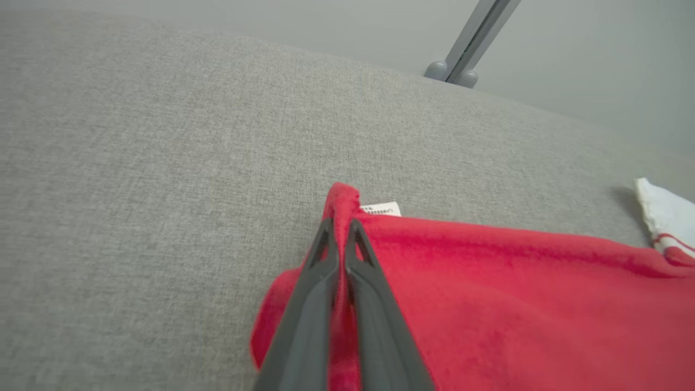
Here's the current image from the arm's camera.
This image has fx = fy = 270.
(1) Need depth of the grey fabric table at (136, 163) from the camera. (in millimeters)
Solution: 124
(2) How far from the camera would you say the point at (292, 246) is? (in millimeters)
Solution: 120
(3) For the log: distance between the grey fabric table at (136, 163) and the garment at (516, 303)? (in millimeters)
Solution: 193
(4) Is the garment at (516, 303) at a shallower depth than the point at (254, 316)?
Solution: no
